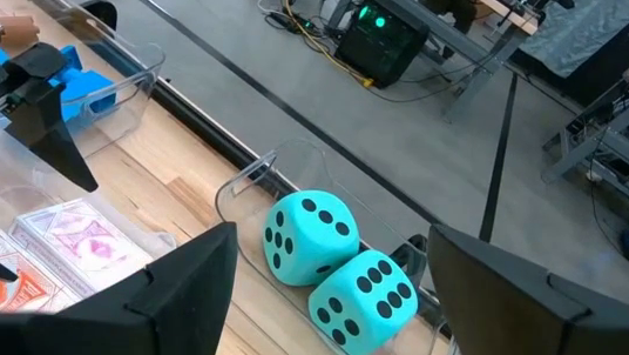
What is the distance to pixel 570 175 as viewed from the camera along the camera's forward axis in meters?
3.410

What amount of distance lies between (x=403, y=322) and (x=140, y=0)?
8.376 ft

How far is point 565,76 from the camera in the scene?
5182 millimetres

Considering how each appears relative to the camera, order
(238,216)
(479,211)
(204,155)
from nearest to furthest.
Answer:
(238,216) < (204,155) < (479,211)

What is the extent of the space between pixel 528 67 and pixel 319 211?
580.5 cm

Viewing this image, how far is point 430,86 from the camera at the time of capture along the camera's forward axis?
336.7cm

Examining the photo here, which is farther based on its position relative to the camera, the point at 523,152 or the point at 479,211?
the point at 523,152

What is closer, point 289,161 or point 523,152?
point 289,161

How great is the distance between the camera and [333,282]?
376 millimetres

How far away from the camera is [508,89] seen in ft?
14.253

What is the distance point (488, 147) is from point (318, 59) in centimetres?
151.5

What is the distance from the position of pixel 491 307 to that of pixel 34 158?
45.1cm

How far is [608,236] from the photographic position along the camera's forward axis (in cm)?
294.3

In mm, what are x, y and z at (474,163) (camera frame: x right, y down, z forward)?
(1144, -97, 2786)

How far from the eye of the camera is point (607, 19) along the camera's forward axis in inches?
185.19

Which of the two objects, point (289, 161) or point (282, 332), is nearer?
point (282, 332)

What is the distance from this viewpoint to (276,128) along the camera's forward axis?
2.047 metres

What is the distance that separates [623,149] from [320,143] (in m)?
2.207

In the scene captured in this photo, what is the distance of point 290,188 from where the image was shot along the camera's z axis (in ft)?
1.656

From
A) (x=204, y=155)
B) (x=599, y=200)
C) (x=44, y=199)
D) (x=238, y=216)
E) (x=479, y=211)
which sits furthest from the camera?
(x=599, y=200)

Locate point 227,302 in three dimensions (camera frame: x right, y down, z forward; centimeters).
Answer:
(-2.2, 3.2, 9.7)

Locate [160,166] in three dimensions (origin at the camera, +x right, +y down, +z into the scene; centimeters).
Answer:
(-18.9, -1.4, 45.8)

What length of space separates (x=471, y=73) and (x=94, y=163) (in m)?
3.114
